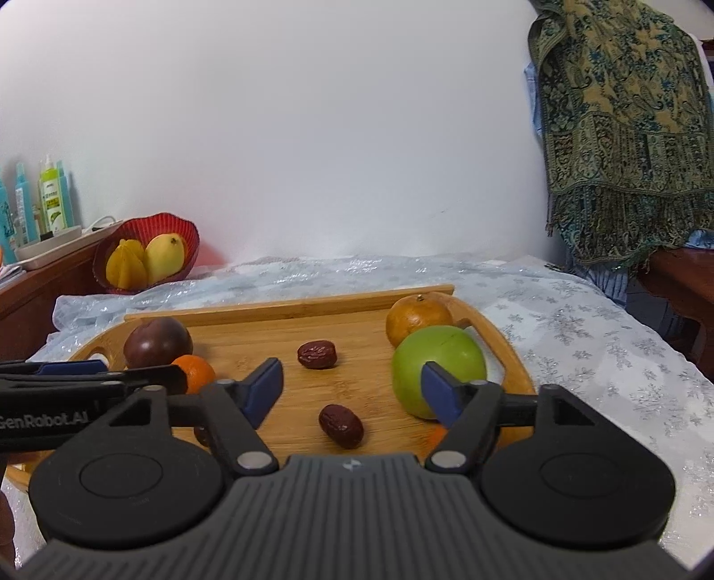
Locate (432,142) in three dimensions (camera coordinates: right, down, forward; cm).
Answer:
(15.0, -27.3, 58.4)

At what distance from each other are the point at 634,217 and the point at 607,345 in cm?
40.9

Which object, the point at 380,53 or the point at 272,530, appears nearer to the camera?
the point at 272,530

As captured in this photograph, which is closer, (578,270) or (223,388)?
(223,388)

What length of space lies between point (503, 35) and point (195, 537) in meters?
0.782

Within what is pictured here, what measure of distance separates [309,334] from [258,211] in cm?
41.5

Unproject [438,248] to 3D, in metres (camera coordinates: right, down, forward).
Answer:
(0.173, -0.074, 0.660)

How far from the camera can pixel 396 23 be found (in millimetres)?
495

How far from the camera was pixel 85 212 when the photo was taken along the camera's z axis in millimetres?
642

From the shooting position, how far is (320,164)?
0.607 meters

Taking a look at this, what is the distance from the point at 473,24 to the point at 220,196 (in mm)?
636

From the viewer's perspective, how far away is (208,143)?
59.2 cm

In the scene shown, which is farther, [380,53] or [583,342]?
[380,53]

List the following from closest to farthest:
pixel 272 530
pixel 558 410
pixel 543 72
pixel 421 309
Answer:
pixel 272 530 < pixel 558 410 < pixel 421 309 < pixel 543 72

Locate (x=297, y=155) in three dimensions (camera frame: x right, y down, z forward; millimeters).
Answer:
(-108, -249, 602)

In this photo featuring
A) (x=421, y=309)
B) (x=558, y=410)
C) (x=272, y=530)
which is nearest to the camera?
(x=272, y=530)

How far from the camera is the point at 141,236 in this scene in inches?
23.55

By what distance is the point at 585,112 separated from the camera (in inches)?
17.22

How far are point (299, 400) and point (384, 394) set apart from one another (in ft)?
0.198

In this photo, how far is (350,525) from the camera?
0.040 meters

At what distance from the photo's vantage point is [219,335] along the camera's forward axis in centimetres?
31.6

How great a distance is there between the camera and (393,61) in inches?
20.76

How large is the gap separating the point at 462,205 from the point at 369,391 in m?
0.504
